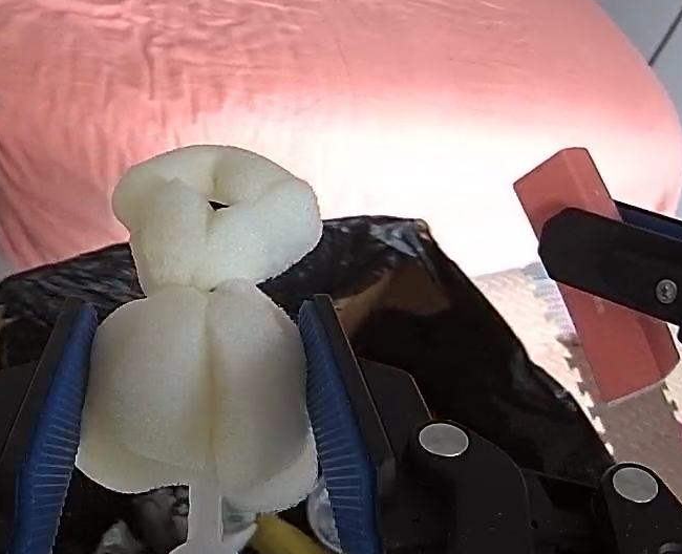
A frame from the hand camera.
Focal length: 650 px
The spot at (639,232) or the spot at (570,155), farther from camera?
the spot at (570,155)
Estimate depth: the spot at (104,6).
about 826 mm
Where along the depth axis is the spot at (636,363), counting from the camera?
about 152 mm
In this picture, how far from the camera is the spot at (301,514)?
about 514 mm
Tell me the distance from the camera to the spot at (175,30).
about 853 mm
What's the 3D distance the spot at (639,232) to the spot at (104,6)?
about 881 mm
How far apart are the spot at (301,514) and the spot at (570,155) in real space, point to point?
about 428 mm
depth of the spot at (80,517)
about 434 mm
